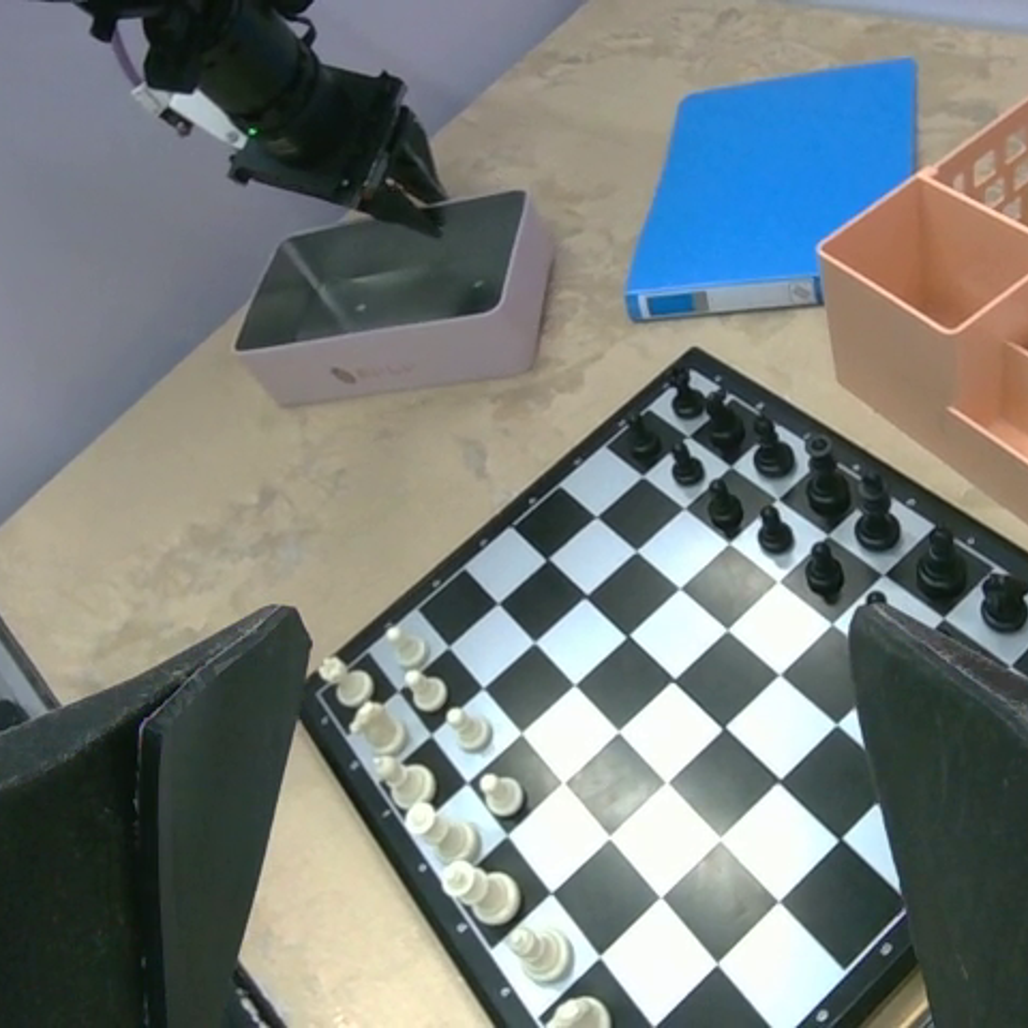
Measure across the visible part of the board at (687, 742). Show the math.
Real span: about 28.0 cm
Edges: (467, 978), (924, 490)
Span in pixels = sqrt((924 - 467)^2 + (978 - 490)^2) = 669 px
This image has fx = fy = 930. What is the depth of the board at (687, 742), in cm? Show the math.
Distance = focal length * real span / span in pixels = 930 * 28.0 / 669 = 38.9 cm
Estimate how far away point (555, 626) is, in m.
0.435
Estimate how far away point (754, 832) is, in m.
0.356
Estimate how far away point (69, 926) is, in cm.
8.2
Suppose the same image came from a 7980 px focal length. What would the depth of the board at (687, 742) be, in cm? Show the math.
Distance = focal length * real span / span in pixels = 7980 * 28.0 / 669 = 334.0 cm
